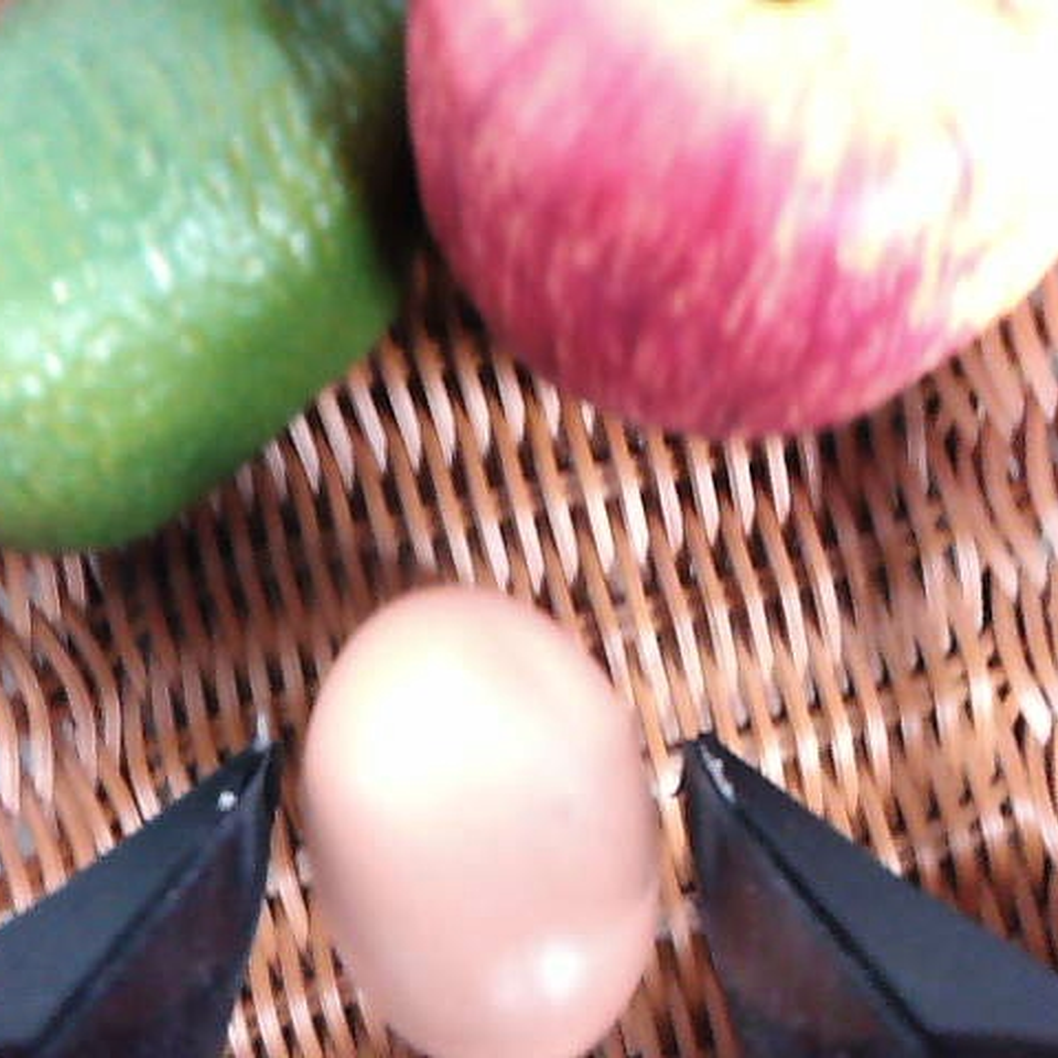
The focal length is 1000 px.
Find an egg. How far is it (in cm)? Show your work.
Pixel: (479, 814)
Endpoints: (305, 822), (657, 822)
Apparent span = 657 - 305 = 352 px
True span ~ 4.2 cm
Depth = focal length * true span / apparent span = 1000 * 4.2 / 352 = 11.9 cm
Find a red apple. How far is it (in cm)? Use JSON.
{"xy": [735, 214], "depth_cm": 7.9}
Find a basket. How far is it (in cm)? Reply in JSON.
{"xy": [907, 605], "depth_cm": 14.5}
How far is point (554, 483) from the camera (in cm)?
14.7
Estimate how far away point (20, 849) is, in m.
0.135
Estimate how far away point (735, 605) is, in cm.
14.7
